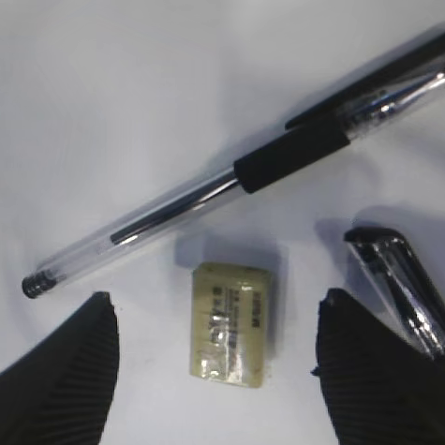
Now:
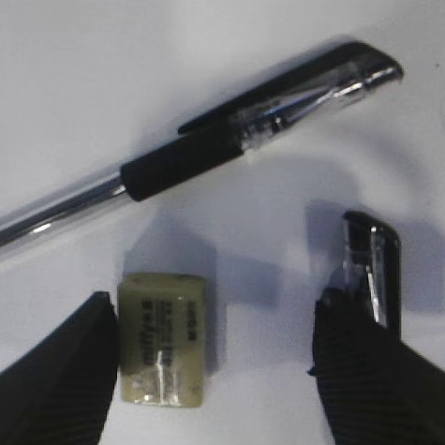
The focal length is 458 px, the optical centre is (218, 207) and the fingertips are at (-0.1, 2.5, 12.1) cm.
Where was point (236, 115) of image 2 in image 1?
[342, 107]
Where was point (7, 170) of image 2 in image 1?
[136, 171]
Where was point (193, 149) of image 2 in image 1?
[301, 142]
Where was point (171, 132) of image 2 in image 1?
[278, 129]
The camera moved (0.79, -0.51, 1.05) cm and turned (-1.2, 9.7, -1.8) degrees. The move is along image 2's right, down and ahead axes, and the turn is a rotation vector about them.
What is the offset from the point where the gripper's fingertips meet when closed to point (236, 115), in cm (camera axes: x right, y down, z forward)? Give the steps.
In image 1: (342, 107)
Lens distortion: small
Without the rotation = (342, 107) rotated by (1.2, -9.7, 1.8) degrees = (265, 103)
Shift in x = 265 − 236 = 29 px
Pixels from centre = 265 − 218 = 47 px
Depth = (focal length × move right − pixels from centre × move ahead) / shift = (458 × 0.79 − 47 × 1.05) / 29 = (361.82 − 49.35) / 29 = 312.47 / 29 = 10.8 cm
Right of the camera = (x − centre x) × depth / focal length = (236 − 218) × 10.8 / 458 = 0.4 cm
Down from the camera = (y − centre y) × depth / focal length = (115 − 207) × 10.8 / 458 = -2.2 cm
Offset = (right, down, depth) − fingertips = (0.4, -2.2, 10.8) − (-0.1, 2.5, 12.1) = (0.5, -4.7, -1.3) cm
Would closing now pinch that exact spot? no
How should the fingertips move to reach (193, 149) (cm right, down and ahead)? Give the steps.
In image 1: (301, 142)
Lens distortion: small
Without the rotation = (301, 142) rotated by (1.2, -9.7, 1.8) degrees = (225, 135)
Shift in x = 225 − 193 = 32 px
Pixels from centre = 225 − 218 = 7 px
Depth = (focal length × move right − pixels from centre × move ahead) / shift = (458 × 0.79 − 7 × 1.05) / 32 = (361.82 − 7.35) / 32 = 354.47 / 32 = 11.1 cm
Right of the camera = (x − centre x) × depth / focal length = (193 − 218) × 11.1 / 458 = -0.6 cm
Down from the camera = (y − centre y) × depth / focal length = (149 − 207) × 11.1 / 458 = -1.4 cm
Offset = (right, down, depth) − fingertips = (-0.6, -1.4, 11.1) − (-0.1, 2.5, 12.1) = (-0.5, -3.9, -1.0) cm
Would closing now pinch that exact spot? no
